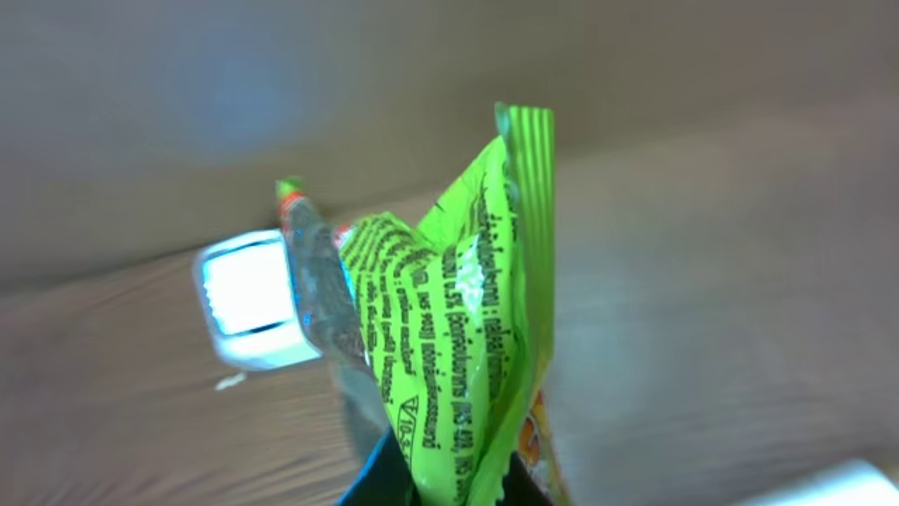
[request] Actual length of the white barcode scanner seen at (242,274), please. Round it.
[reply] 14 centimeters
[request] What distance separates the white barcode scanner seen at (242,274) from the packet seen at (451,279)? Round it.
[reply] 40 centimeters
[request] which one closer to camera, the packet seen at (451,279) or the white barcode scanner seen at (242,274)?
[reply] the packet
